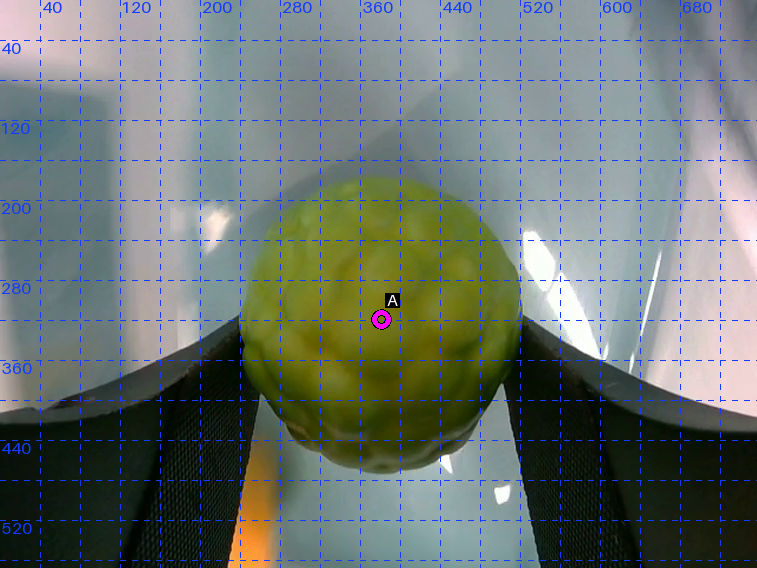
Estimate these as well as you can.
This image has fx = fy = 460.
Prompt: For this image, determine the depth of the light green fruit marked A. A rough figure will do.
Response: It's roughly 4 inches from the lens.

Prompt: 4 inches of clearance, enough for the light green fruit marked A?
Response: Yes

